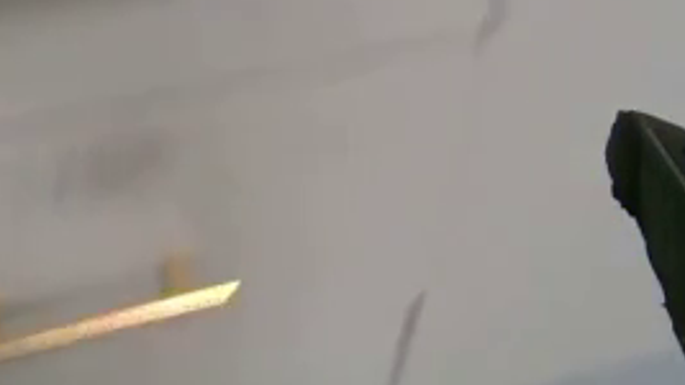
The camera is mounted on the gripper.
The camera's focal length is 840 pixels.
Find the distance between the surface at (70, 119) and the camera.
342 mm.

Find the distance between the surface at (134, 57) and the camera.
331 mm.

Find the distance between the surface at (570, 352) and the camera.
750 mm.

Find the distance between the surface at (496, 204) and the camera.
514 mm.

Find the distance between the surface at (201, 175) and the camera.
399 mm.

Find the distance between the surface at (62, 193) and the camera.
373 mm.

